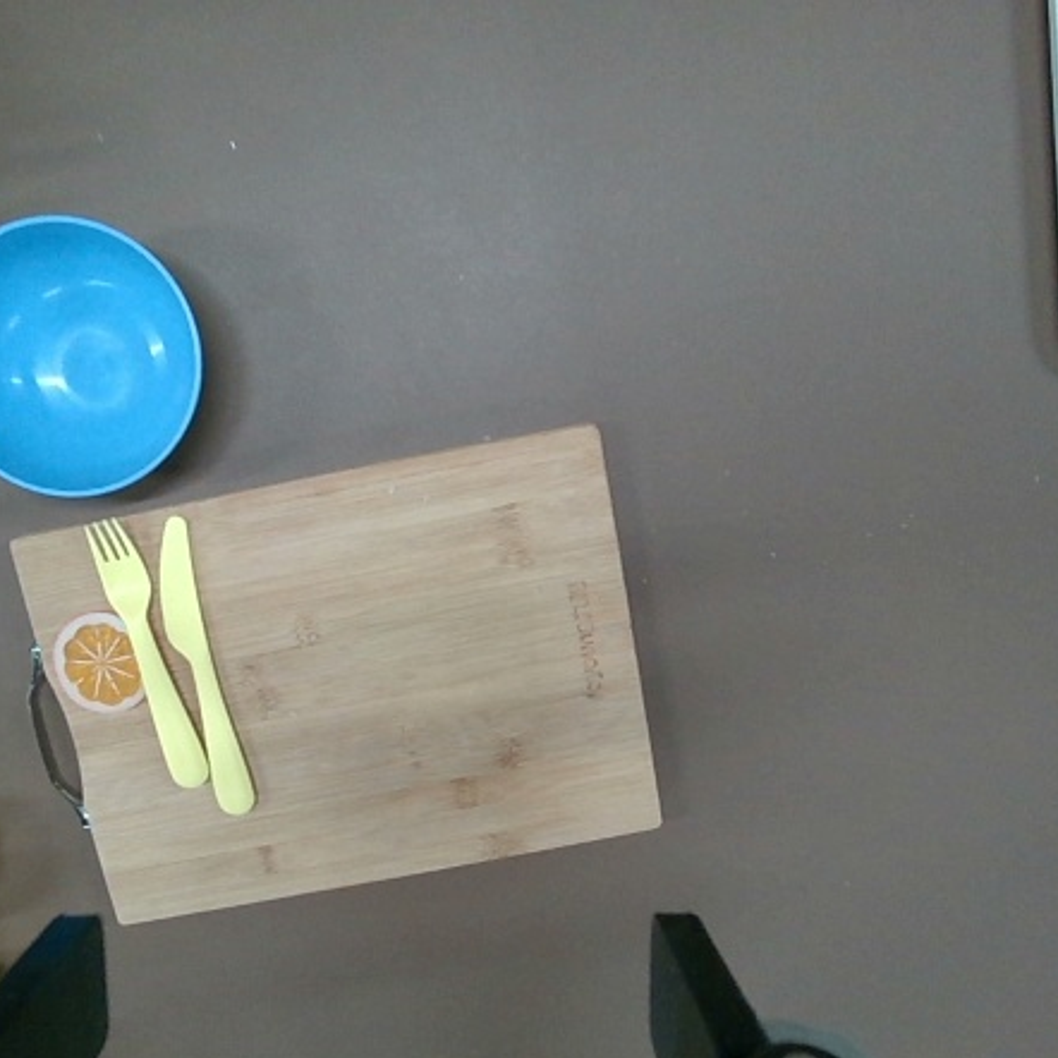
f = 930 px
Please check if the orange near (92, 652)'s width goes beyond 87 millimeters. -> no
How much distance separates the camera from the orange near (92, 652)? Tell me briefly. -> Approximately 517 millimeters.
